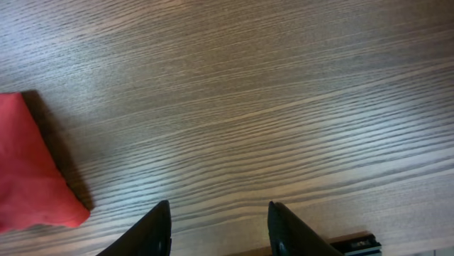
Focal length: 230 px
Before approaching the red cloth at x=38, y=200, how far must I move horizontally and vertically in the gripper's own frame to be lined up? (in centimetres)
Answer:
Go 22.0 centimetres to the left and 11.8 centimetres down.
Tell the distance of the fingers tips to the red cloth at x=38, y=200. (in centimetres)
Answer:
About 28.4 centimetres straight-line.
